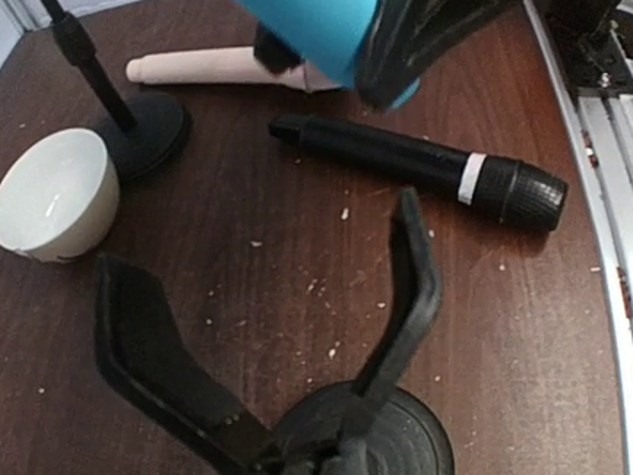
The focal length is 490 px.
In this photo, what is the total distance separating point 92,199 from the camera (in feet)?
1.09

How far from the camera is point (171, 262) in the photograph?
367mm

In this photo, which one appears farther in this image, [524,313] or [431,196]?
[431,196]

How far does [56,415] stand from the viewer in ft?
1.04

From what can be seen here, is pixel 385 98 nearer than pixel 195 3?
Yes

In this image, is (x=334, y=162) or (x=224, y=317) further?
(x=334, y=162)

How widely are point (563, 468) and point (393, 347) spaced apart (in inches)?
9.17

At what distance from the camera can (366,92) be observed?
131 millimetres

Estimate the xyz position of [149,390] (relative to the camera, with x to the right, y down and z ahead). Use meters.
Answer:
(-0.030, 0.028, 0.083)

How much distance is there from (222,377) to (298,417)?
0.201ft

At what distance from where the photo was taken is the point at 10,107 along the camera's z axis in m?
0.54

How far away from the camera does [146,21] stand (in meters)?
0.56

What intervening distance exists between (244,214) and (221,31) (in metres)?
0.26

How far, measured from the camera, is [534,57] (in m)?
0.41

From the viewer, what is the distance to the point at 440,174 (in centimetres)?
32.9

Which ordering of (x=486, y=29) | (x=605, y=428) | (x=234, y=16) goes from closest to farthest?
(x=605, y=428), (x=486, y=29), (x=234, y=16)

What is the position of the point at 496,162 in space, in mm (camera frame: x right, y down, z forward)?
(120, -50, 312)

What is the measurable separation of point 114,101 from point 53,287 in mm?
167

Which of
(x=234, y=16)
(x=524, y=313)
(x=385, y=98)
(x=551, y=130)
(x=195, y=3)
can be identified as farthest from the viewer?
(x=195, y=3)

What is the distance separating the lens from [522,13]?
449mm

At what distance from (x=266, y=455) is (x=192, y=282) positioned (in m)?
0.28

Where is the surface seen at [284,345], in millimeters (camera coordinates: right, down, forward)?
(-21, 71, 318)

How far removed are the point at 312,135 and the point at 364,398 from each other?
303 mm
